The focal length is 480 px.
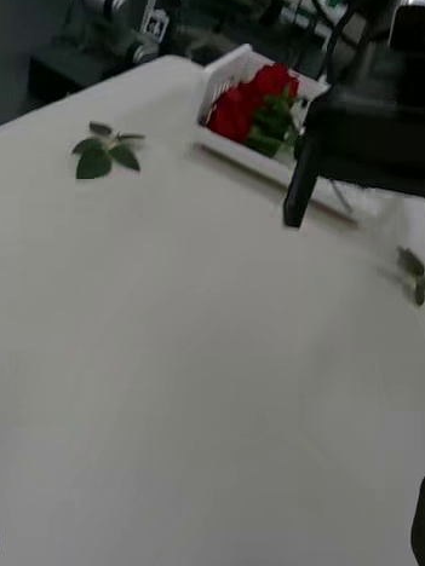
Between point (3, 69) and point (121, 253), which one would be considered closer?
point (121, 253)

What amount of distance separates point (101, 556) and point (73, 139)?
1.758 ft

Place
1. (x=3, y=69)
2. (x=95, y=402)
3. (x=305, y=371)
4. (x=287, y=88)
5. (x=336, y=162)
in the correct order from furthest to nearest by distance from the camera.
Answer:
1. (x=3, y=69)
2. (x=287, y=88)
3. (x=305, y=371)
4. (x=95, y=402)
5. (x=336, y=162)

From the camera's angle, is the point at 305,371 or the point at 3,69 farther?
the point at 3,69

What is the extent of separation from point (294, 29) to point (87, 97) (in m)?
3.735

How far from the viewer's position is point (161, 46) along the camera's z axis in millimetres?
2074

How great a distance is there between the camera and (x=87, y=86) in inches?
83.66

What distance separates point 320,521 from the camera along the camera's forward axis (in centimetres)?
39.0

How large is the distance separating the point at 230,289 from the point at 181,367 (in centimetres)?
13.5

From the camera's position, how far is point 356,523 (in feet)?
1.314

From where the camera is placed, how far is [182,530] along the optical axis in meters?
0.349

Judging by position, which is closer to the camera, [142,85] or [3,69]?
[142,85]

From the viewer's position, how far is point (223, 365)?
18.55 inches

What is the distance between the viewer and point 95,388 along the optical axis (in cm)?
40.5

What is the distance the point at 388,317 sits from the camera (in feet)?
2.042

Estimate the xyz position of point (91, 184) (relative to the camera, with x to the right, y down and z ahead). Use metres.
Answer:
(-0.157, -0.128, 0.607)

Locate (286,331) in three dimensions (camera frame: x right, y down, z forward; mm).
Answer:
(82, 54, 537)

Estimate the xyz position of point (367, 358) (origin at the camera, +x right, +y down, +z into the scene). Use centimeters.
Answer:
(17.7, 8.6, 55.0)

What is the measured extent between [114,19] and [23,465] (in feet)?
6.805

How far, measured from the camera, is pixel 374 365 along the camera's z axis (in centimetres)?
54.6

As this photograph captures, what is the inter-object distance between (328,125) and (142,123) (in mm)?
557

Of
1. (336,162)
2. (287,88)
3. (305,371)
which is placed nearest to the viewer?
(336,162)

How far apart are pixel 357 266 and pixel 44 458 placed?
0.495m
